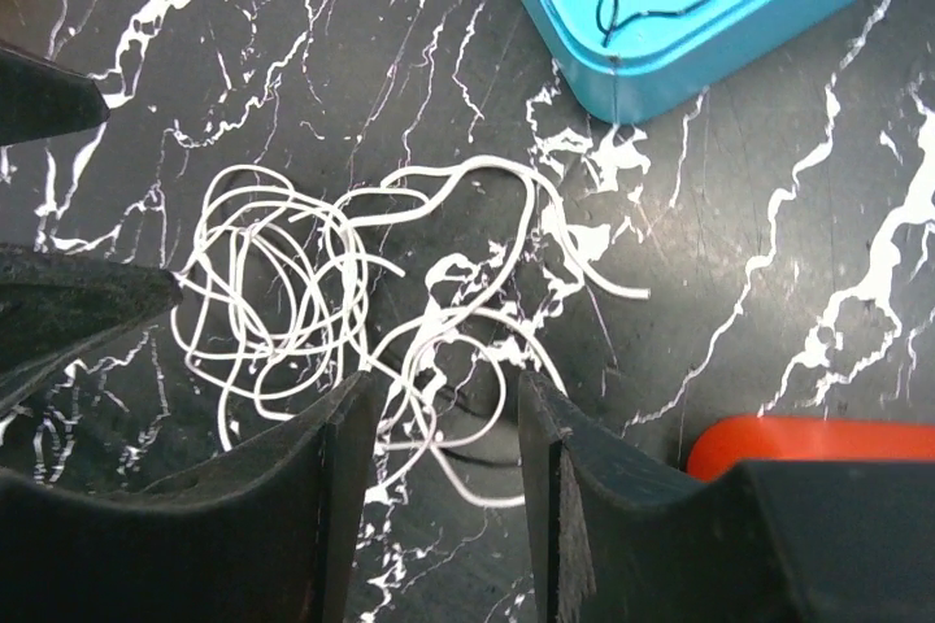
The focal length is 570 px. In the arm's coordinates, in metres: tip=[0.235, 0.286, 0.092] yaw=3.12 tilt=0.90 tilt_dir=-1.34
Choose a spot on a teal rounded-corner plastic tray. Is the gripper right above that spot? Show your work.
Teal rounded-corner plastic tray: pixel (669, 55)
Where the gripper would land: (507, 359)
Gap right in the image: about 0.058 m
Gap up in the image: about 0.089 m
Image right, in the arm's axes = (cos(yaw), sin(yaw)) = (cos(3.12), sin(3.12)) = (-1.000, 0.022)
Image up, in the arm's axes = (-sin(yaw), cos(yaw)) = (-0.022, -1.000)
Move = gap right * image right + gap up * image up = 0.058 * (-1.000, 0.022) + 0.089 * (-0.022, -1.000) = (-0.060, -0.088) m
Goal = tip + move = (0.235, 0.286) + (-0.060, -0.088) = (0.175, 0.198) m
Length of the move = sqrt((-0.060)^2 + (-0.088)^2) = 0.107 m
Lined up (within 0.02 m)? 0.107 >= 0.02, so no
